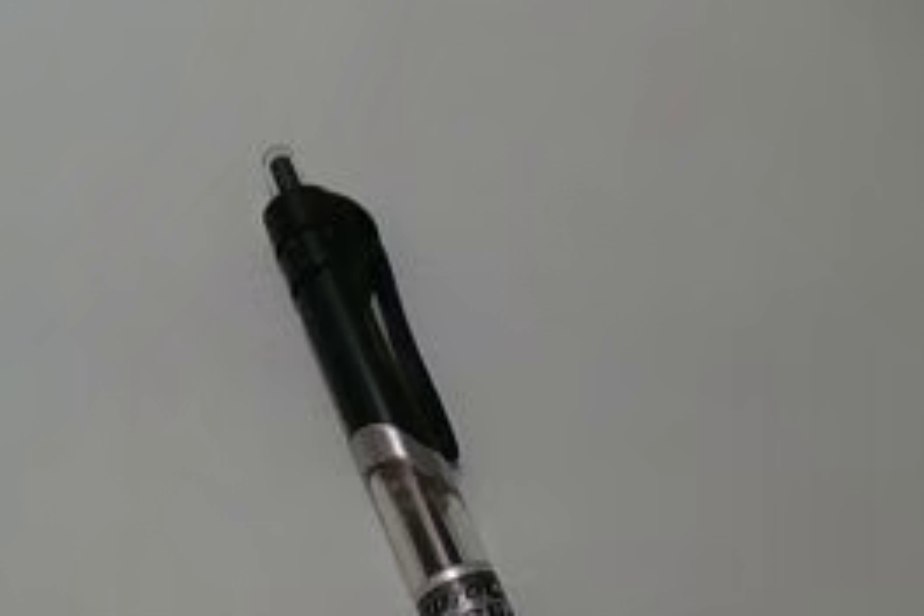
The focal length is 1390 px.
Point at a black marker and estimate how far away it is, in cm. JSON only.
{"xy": [320, 236], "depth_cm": 20.5}
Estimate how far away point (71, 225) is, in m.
0.22
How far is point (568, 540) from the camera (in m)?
0.19
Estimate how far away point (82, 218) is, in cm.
21.7
